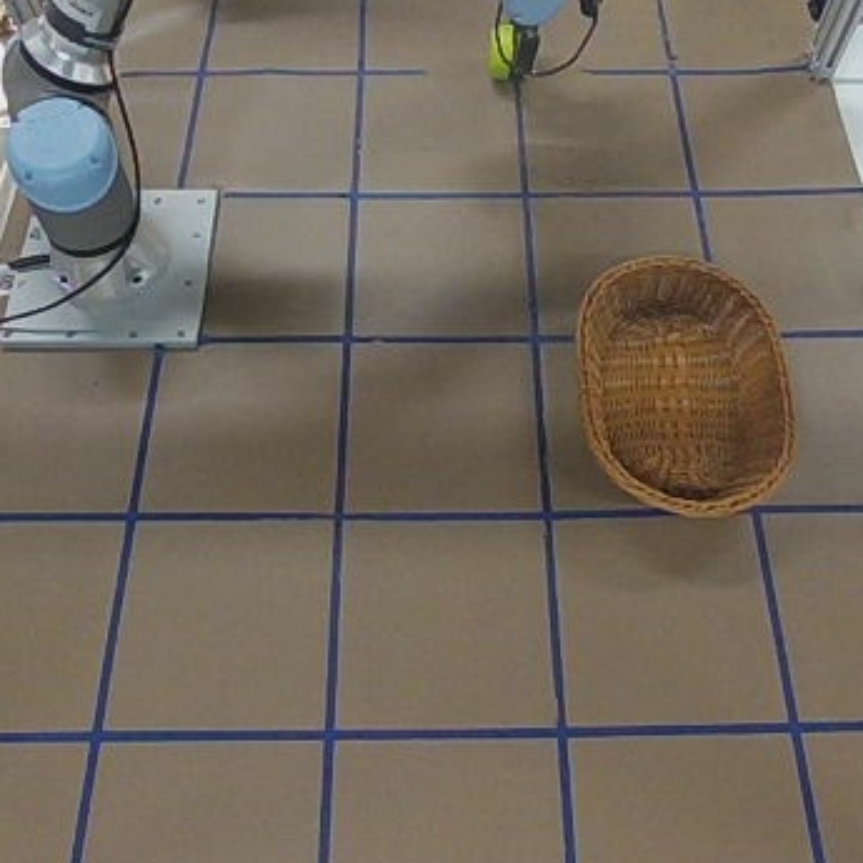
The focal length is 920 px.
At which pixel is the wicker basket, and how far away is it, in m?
(686, 371), 1.133 m
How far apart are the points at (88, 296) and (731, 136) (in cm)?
92.6
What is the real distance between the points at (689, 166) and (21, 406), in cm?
95.2
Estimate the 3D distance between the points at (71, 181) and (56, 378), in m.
0.264
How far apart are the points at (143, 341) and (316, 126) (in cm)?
42.4
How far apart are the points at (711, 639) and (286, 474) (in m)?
0.510
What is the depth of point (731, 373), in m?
1.130
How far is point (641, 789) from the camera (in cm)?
91.5
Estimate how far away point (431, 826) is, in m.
0.905
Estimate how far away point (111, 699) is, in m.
0.964
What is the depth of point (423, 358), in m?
1.164
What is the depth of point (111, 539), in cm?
105.3
